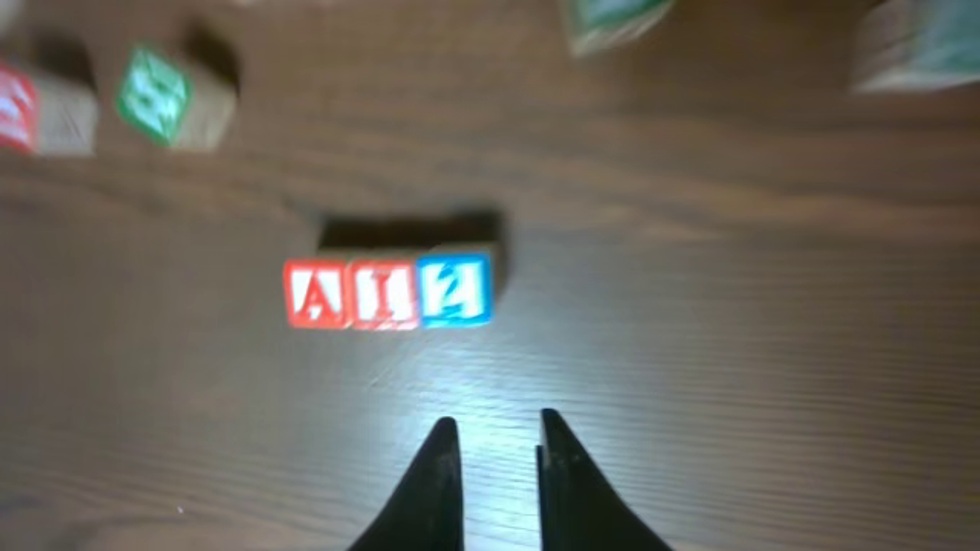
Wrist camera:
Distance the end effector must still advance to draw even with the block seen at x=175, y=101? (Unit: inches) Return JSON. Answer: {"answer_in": 5.7}
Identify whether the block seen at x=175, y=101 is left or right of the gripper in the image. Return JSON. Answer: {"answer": "left"}
